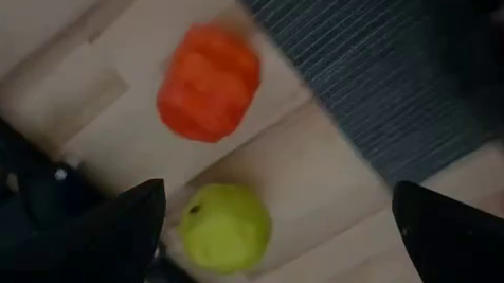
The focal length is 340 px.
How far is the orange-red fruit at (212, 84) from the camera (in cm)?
20.0
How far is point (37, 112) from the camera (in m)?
0.27
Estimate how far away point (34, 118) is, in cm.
27.5
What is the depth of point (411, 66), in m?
0.26
